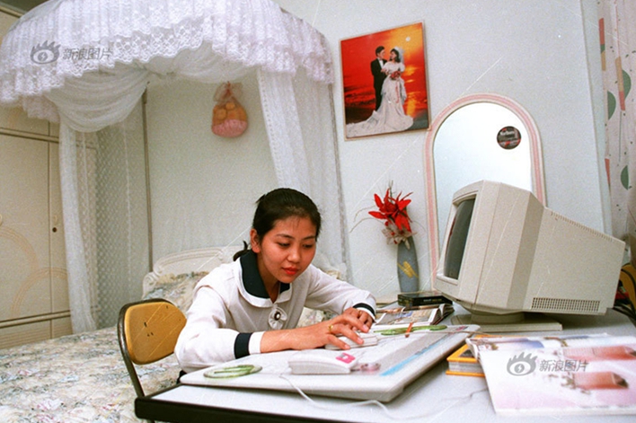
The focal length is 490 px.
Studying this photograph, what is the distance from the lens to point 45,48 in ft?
7.56

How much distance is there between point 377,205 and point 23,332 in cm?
233

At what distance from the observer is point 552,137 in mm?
2339

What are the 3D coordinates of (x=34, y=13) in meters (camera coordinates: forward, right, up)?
(2.41, -1.42, 0.99)

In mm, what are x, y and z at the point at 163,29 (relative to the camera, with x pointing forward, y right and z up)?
(2102, -675, 795)

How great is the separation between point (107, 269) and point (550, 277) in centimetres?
284

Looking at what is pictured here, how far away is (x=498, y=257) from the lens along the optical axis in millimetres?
1119

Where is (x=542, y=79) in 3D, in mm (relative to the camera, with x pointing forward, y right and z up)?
(2359, 1081, 638)

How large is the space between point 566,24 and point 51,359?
2786 mm

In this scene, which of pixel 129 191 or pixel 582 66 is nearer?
pixel 582 66

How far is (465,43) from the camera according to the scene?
2.52 meters

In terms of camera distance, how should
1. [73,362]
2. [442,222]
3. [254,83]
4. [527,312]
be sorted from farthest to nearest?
[254,83] → [442,222] → [73,362] → [527,312]

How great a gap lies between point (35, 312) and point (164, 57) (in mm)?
1879

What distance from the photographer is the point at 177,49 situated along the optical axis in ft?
6.86

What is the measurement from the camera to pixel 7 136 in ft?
9.95

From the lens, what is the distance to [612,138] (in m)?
1.86

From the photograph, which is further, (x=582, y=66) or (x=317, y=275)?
(x=582, y=66)

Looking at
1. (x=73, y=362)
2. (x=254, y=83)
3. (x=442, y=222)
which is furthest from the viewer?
(x=254, y=83)

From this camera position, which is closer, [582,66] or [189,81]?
[582,66]

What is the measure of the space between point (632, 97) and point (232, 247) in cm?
230

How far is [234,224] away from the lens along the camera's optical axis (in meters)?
3.11

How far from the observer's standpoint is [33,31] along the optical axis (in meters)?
2.36

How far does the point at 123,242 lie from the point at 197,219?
1.77 feet
